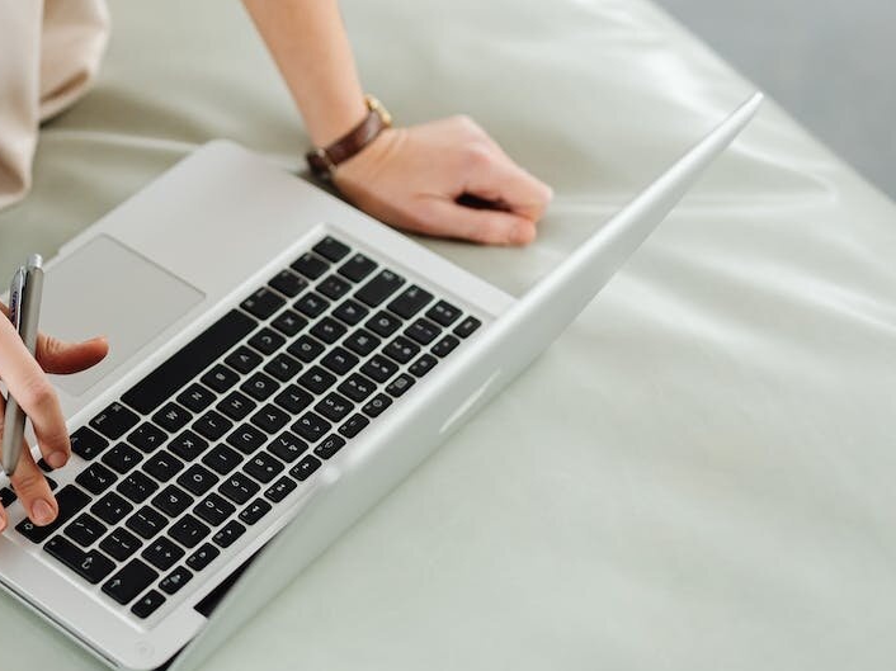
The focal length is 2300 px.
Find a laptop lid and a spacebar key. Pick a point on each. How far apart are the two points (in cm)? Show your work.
Laptop lid: at (449, 398), depth ≈ 105.4 cm
Spacebar key: at (188, 362), depth ≈ 118.5 cm
Difference across the image ≈ 11.8 cm
Depth difference = 118.5 − 105.4 = 13.1 cm
Straight-line distance = √(difference across the image² + depth difference²) = √(11.8² + 13.1²) = 17.6 cm
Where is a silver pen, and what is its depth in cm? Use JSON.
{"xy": [29, 336], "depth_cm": 105.9}
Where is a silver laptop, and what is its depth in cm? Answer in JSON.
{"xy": [243, 392], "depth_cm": 117.4}
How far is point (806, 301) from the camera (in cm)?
128.8
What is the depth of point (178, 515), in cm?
111.2
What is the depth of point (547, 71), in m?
1.417
